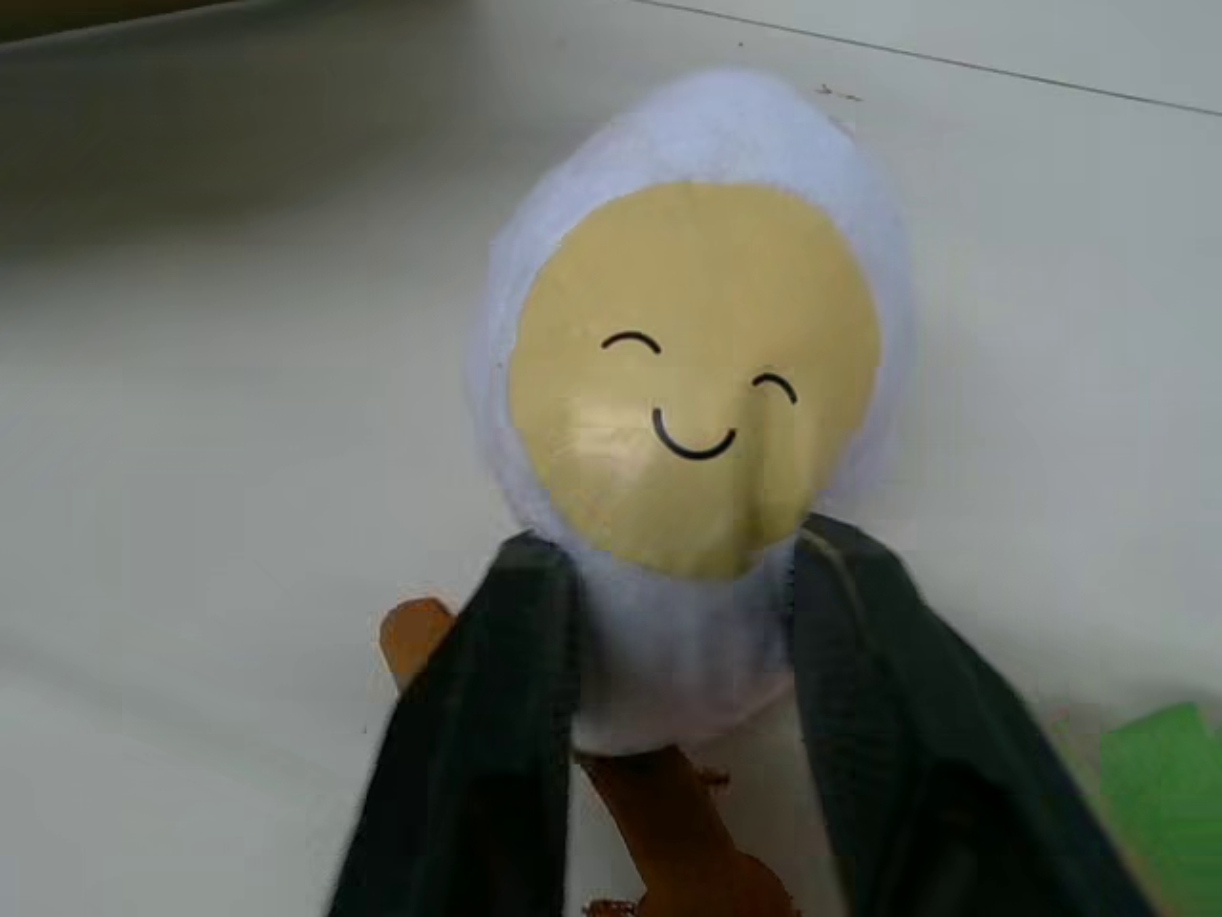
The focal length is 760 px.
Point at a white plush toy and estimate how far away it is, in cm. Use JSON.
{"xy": [690, 358], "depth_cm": 8.3}
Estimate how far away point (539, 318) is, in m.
0.09
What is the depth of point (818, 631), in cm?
7.8
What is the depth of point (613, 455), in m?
0.08
